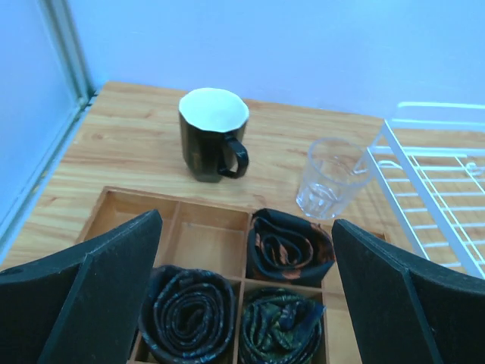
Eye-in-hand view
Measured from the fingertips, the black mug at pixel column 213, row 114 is 27.0 cm away.
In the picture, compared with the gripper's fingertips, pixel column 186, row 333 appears lower.
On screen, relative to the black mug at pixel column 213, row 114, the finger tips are lower.
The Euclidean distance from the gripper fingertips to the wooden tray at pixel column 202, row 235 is 23.3 cm.
